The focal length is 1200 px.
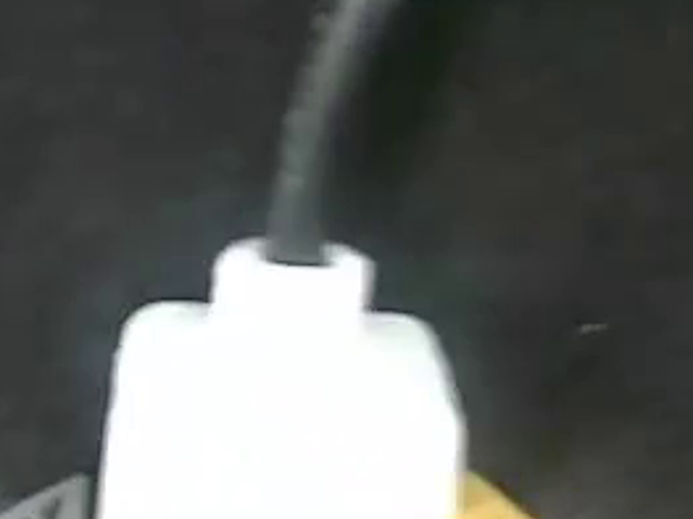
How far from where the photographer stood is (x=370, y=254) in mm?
111

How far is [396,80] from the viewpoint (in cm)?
10.6

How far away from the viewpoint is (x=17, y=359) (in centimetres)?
11.0

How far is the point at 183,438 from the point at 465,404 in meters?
0.034

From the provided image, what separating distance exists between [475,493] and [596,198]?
0.098 ft

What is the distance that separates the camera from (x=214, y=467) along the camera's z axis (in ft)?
0.312

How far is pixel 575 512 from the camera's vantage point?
0.124 meters

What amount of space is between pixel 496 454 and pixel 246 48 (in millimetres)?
47

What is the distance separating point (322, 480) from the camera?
96mm

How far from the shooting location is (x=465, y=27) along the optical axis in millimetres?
105

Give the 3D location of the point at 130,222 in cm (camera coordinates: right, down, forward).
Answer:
(-1.9, -0.3, 10.7)

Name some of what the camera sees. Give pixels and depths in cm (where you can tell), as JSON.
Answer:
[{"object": "black cable", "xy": [375, 6]}, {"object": "white outlet socket", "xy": [275, 404], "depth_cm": 9.5}]

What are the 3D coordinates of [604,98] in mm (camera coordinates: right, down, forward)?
(22, -14, 109)

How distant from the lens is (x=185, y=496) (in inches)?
3.76

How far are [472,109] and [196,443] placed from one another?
3.8cm
